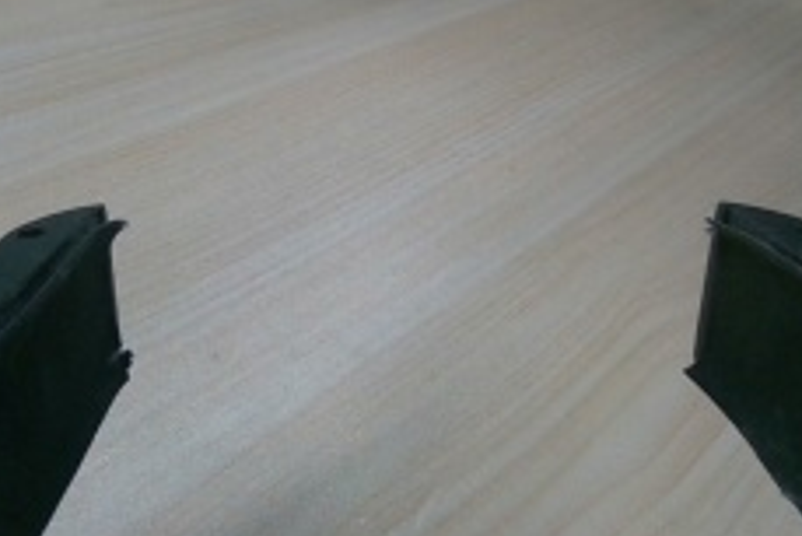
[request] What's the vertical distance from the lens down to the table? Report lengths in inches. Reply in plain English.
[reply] The camera is 5.4 inches above the table.
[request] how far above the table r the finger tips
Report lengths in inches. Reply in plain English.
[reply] To bring its tips level with the table, the hand must descend 2.2 inches.
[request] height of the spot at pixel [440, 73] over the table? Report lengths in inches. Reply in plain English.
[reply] The spot at pixel [440, 73] is 0.0 inches above the table.
